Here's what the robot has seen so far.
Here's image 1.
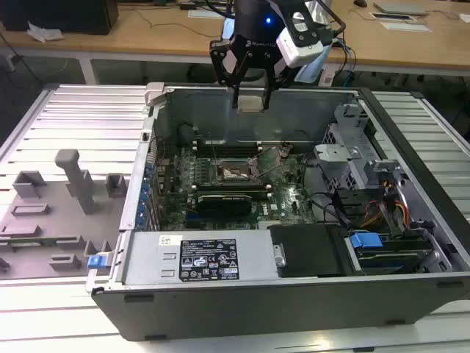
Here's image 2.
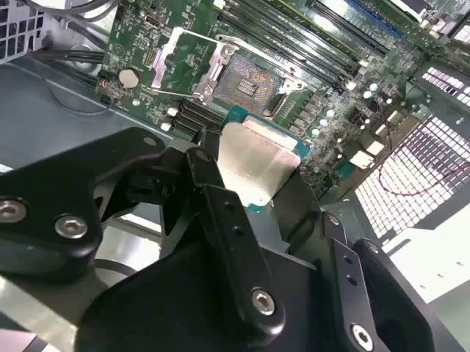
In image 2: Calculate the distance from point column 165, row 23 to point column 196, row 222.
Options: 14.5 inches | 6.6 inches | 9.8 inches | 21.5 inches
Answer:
9.8 inches
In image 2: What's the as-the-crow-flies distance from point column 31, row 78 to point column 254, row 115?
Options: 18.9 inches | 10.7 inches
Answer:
10.7 inches
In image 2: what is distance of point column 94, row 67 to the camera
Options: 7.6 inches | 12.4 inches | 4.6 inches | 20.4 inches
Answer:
12.4 inches
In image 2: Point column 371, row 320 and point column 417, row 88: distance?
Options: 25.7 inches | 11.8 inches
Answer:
11.8 inches
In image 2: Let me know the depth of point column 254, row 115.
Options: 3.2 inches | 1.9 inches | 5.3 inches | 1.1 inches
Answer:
5.3 inches
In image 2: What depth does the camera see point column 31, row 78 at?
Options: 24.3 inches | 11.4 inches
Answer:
11.4 inches
